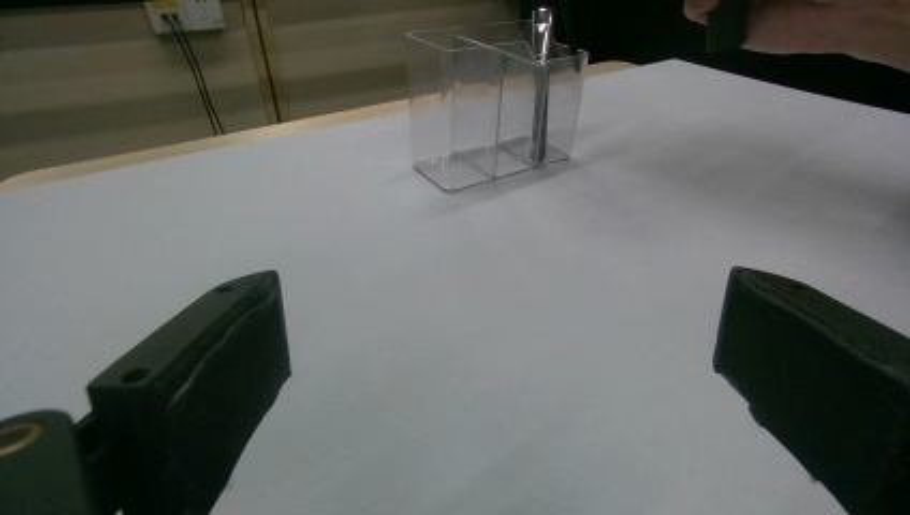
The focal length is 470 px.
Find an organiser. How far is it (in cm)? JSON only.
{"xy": [479, 119], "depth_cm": 32.1}
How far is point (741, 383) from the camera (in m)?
0.087
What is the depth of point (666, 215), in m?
0.324
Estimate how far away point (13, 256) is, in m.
0.278
